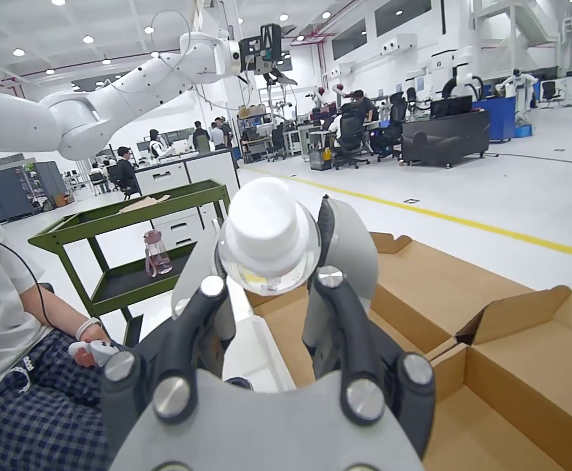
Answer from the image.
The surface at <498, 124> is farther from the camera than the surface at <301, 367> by 3.53 m.
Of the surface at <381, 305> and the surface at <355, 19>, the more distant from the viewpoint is the surface at <355, 19>.
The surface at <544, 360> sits 0.30 m from the camera.
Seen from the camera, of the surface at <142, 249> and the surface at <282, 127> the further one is the surface at <282, 127>.
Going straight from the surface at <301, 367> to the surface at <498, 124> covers 5.29 m.
